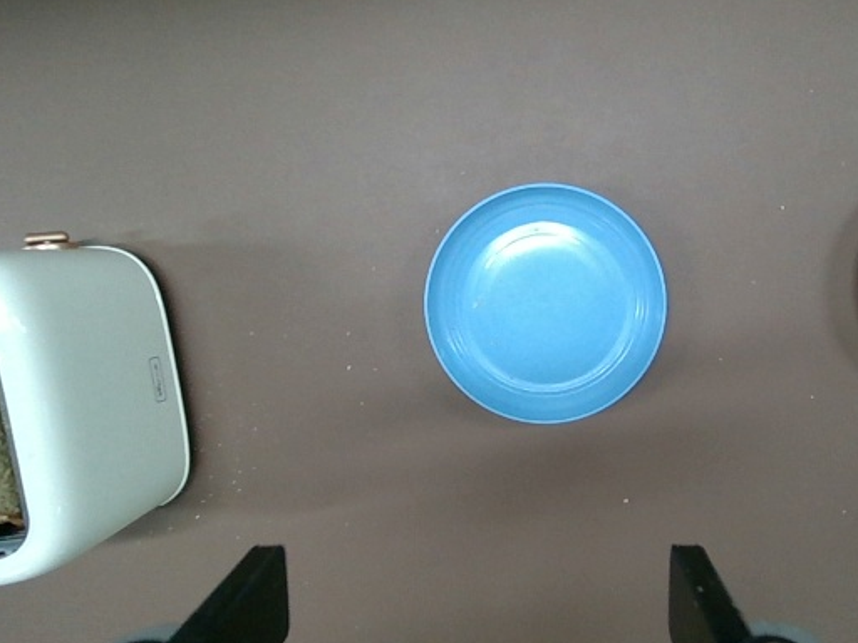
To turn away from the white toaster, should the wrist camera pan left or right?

right

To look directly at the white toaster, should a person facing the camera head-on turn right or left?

right

